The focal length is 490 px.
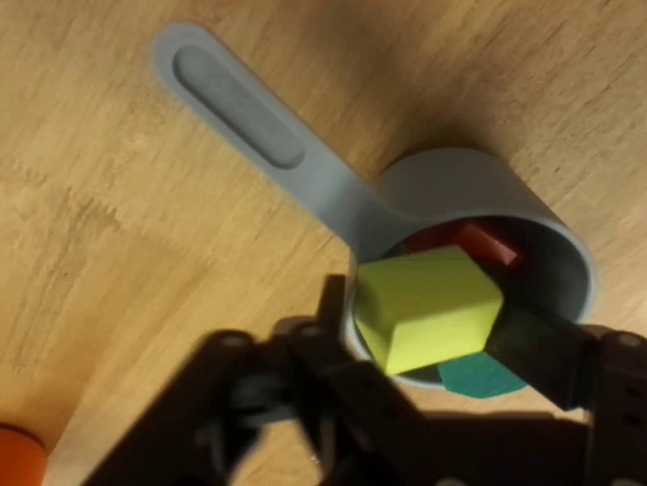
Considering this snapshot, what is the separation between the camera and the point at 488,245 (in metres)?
0.182

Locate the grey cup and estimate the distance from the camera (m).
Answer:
(451,179), 0.172 m

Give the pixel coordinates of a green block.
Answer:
[479, 376]

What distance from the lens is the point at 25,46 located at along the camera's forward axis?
0.172 metres

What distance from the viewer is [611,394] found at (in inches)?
3.63

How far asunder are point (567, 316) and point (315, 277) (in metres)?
0.111

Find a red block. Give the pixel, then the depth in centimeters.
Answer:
[486,245], 18.2 centimeters

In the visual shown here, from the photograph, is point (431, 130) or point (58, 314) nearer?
point (431, 130)

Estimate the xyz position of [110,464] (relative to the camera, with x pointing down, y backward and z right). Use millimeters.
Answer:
(37, -82, -35)

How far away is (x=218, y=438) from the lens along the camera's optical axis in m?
0.095

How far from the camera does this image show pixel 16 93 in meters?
0.182

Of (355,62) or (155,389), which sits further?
(155,389)

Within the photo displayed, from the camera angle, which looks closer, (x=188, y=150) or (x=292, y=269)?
(x=188, y=150)

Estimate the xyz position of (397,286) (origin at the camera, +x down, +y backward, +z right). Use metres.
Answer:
(0.013, -0.151, 0.023)

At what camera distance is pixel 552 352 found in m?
0.116

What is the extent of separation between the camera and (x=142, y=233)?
221 mm

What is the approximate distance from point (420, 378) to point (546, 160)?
103 millimetres

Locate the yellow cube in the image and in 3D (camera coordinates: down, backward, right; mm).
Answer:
(430, 308), at (19, -144, 31)

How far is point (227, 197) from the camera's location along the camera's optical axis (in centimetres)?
21.1

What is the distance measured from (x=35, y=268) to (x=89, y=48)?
113 mm
